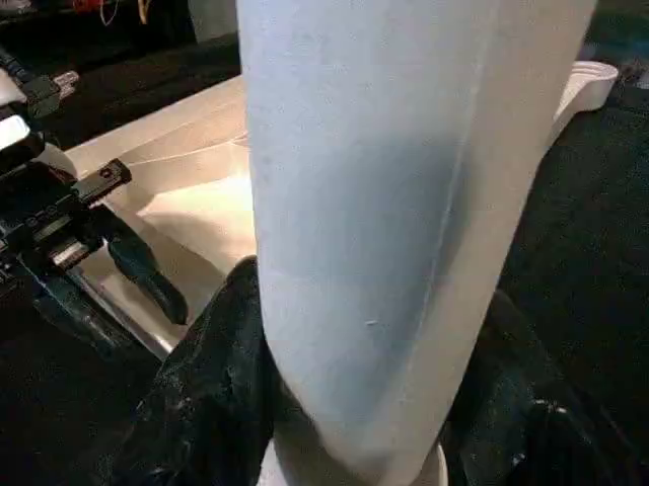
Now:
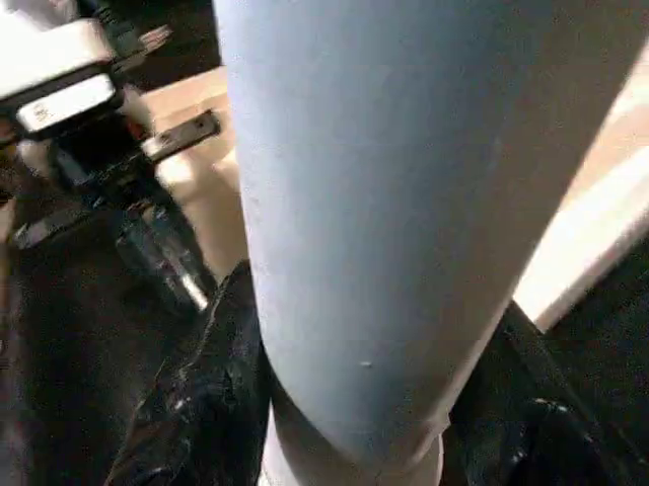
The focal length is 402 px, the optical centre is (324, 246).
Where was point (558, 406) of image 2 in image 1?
on the gripper
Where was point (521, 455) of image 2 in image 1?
on the gripper
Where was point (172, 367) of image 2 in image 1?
on the gripper
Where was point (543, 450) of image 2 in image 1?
on the gripper
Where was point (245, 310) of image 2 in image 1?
on the gripper
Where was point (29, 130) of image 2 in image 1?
out of view
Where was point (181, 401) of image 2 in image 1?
on the gripper
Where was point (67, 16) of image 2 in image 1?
out of view
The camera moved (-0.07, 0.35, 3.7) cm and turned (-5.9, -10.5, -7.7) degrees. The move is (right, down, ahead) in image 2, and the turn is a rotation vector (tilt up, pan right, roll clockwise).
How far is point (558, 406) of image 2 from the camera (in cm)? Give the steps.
Match in image 1: it moves with the camera, so can't triangulate
Depth by eye ≈ 6.1 cm
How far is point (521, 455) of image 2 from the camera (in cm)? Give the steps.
Match in image 1: it moves with the camera, so can't triangulate
Depth by eye ≈ 6.5 cm
